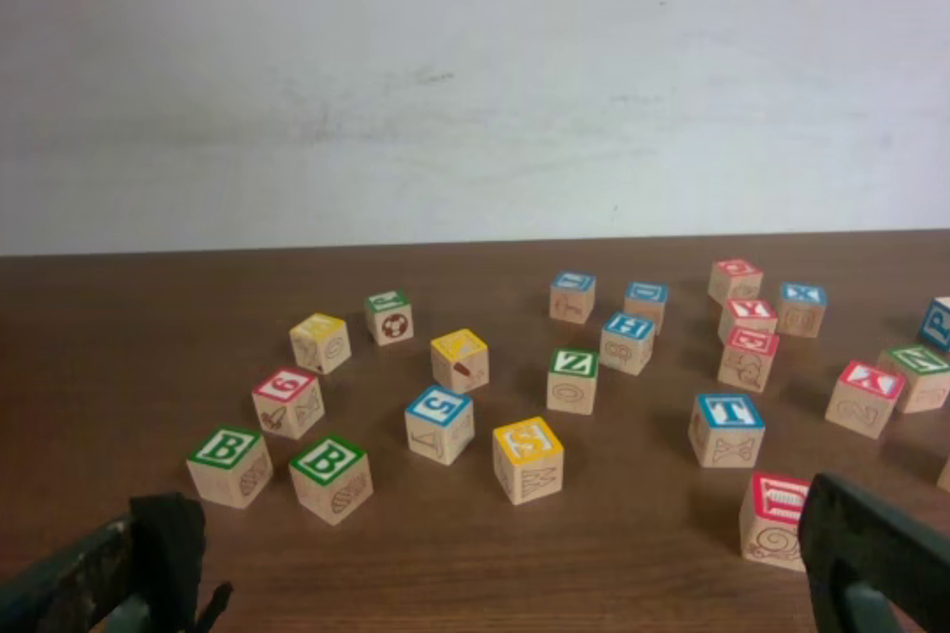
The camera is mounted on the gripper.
**Question:** If I exchange the positions of the block at (528, 451) and the wooden cube at (329, 468), which way does the block at (528, 451) travel in this photo, left or right?
**Answer:** Left.

**Question:** Which side, right or left, should the arm veer to deliberately nudge the wooden cube at (329, 468)?
**Answer:** Left.

